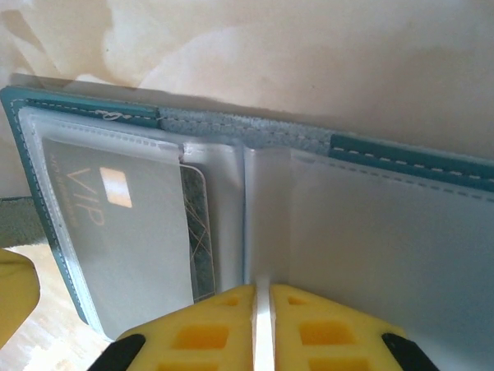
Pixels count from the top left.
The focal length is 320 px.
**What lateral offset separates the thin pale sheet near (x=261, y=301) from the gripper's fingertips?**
0.1cm left

